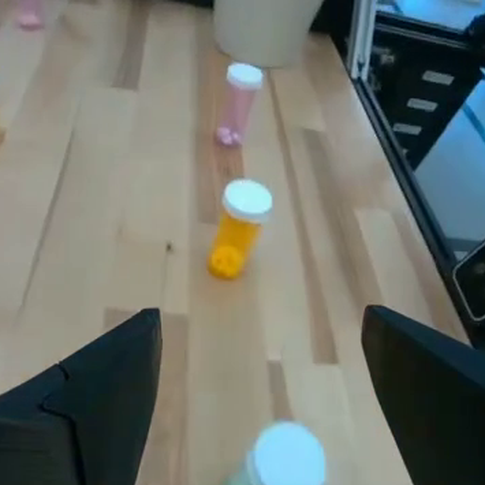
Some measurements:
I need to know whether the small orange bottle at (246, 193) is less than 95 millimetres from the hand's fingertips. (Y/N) N
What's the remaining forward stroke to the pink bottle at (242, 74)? About 253 millimetres
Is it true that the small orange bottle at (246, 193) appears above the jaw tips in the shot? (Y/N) Y
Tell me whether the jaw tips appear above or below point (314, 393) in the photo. Above
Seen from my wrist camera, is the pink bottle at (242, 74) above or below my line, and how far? Up by 66 millimetres
